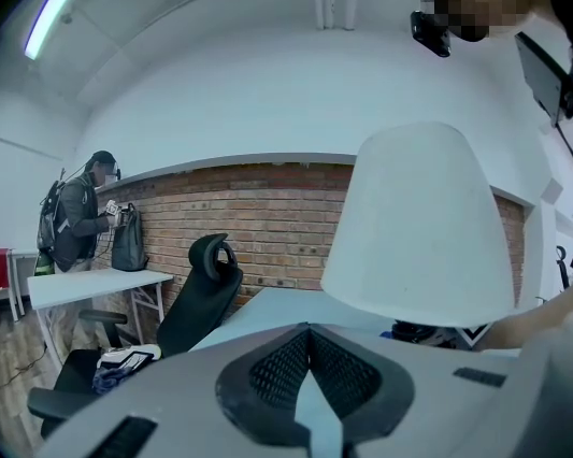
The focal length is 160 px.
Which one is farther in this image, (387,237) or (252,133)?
(252,133)

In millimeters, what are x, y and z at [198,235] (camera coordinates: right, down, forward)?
(-541, 37, 951)

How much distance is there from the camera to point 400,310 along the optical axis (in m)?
0.083

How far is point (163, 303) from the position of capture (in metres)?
0.967

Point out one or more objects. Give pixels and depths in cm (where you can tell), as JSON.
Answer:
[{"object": "shade", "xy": [420, 224], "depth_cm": 9.1}, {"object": "person", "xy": [89, 219]}]

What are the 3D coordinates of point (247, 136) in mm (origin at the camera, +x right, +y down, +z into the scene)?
(-211, -490, 802)

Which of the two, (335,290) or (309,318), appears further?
(309,318)

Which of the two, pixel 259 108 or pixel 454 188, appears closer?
pixel 454 188

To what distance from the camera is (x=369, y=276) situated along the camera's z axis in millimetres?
107

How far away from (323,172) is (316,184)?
78 millimetres

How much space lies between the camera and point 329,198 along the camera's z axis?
833mm

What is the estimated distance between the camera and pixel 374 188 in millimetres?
127

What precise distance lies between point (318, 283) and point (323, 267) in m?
0.089

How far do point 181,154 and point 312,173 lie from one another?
2.604 feet

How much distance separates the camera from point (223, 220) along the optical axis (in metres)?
0.929

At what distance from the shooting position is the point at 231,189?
0.938 m

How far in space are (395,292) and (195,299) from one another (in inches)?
26.92

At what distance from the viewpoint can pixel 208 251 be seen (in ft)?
1.578
